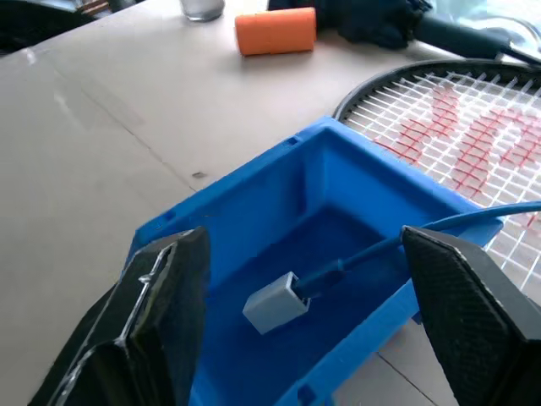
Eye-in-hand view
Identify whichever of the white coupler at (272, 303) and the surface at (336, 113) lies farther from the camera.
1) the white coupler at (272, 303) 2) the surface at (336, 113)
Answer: 2
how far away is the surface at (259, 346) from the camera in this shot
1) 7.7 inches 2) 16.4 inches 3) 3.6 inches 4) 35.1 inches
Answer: 1
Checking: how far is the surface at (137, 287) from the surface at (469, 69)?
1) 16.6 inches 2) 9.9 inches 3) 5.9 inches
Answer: 1
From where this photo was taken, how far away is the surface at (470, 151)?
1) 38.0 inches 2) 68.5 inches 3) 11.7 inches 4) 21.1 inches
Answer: 3
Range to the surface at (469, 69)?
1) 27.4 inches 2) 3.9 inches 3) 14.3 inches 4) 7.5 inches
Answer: 3
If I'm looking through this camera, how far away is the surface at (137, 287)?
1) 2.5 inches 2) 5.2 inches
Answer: 1
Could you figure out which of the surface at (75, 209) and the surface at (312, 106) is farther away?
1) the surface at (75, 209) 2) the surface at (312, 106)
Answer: 2
